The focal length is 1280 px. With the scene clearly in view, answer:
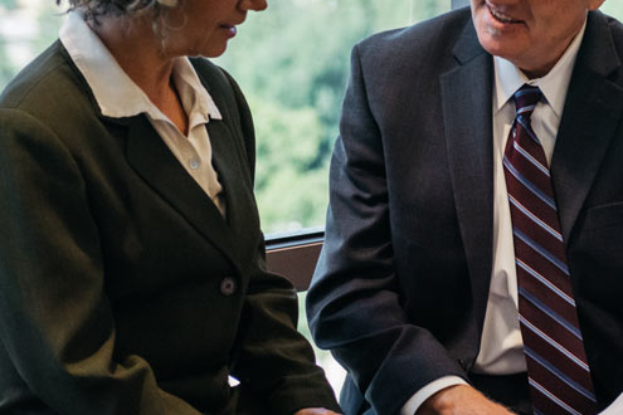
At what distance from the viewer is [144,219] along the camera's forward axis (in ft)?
6.10

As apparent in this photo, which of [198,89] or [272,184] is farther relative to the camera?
[272,184]

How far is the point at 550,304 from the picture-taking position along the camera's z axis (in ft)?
7.28

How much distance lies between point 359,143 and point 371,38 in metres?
0.21

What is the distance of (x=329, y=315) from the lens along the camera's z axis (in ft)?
7.56

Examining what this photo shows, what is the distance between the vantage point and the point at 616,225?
224cm

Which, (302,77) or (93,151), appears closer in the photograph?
(93,151)

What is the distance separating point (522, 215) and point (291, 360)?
481mm

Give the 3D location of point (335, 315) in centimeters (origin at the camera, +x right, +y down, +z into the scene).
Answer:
(4, 19, 229)

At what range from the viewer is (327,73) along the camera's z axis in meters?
2.81

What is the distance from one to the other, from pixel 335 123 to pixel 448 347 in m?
0.73

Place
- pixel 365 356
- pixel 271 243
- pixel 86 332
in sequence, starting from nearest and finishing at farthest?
pixel 86 332 < pixel 365 356 < pixel 271 243

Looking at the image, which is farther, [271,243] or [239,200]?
[271,243]

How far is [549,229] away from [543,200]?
0.17 ft

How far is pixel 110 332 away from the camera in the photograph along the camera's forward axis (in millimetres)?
1823

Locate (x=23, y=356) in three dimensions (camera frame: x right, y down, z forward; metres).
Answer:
(-0.39, 0.20, 1.78)

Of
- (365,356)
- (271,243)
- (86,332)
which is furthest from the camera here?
(271,243)

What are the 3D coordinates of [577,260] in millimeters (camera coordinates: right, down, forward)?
(469, 95, 2248)

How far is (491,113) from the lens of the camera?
2.29 m

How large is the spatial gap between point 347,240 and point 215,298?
39 centimetres

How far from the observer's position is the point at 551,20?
221 cm

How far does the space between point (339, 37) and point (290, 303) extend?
0.81m

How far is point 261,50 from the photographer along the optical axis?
8.92 ft
